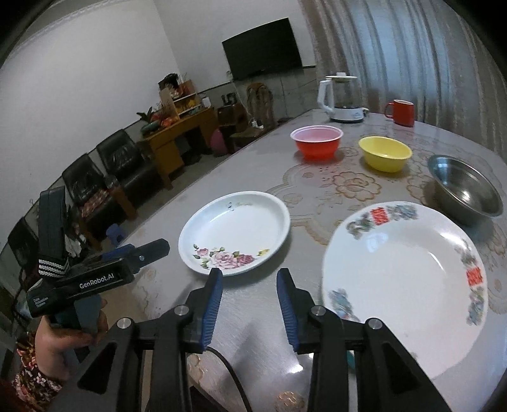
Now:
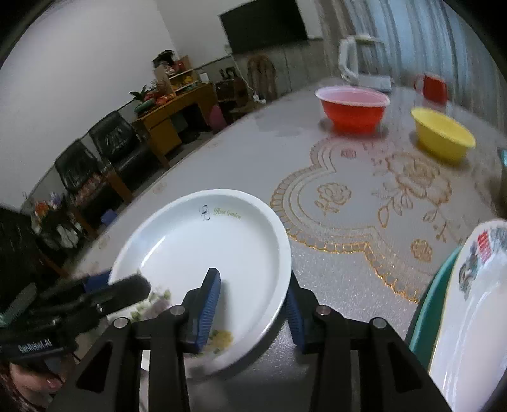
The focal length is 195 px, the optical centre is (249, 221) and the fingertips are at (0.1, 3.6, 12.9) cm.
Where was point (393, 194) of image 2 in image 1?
[331, 196]
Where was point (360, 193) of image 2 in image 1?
[308, 197]
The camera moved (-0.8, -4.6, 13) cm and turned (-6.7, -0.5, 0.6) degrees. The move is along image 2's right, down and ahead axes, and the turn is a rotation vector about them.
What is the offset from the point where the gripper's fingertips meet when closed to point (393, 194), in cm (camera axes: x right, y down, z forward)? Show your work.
Match in image 1: (331, 196)
Lens distortion: too large to triangulate
Depth ≈ 14.8 cm
Right of the camera ≈ 13.8 cm
Down from the camera ≈ -2.6 cm
From the fingertips = (right, down, depth) − fingertips = (13.8, -2.6, 14.8) − (0.1, 3.6, 12.9) = (13.7, -6.2, 1.9) cm
Between the fingers? no
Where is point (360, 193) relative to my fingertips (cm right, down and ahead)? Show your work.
Match in image 1: (308, 197)
Lens distortion: too large to triangulate
Depth ≈ 16.1 cm
Right of the camera ≈ 10.5 cm
Down from the camera ≈ -2.6 cm
From the fingertips = (right, down, depth) − fingertips = (10.5, -2.6, 16.1) − (0.1, 3.6, 12.9) = (10.4, -6.2, 3.2) cm
Between the fingers? no
